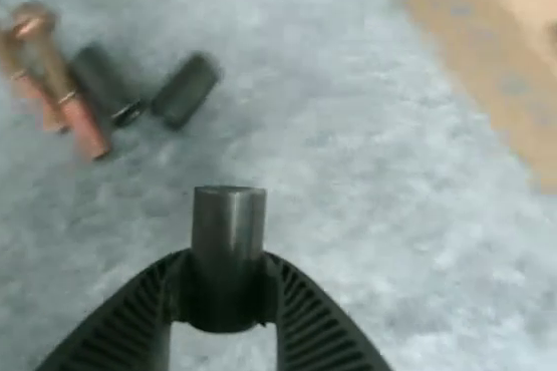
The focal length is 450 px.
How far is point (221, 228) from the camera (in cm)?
11.1
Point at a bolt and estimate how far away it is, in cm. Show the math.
Location: (33, 22)
Edges: (22, 5), (107, 150)
Span in pixels = sqrt((107 - 22)^2 + (150 - 5)^2) = 168 px
Actual span ≈ 7.6 cm
Distance = focal length * actual span / span in pixels = 450 * 7.6 / 168 = 20.4 cm
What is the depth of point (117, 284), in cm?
18.7
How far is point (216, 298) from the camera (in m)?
0.111
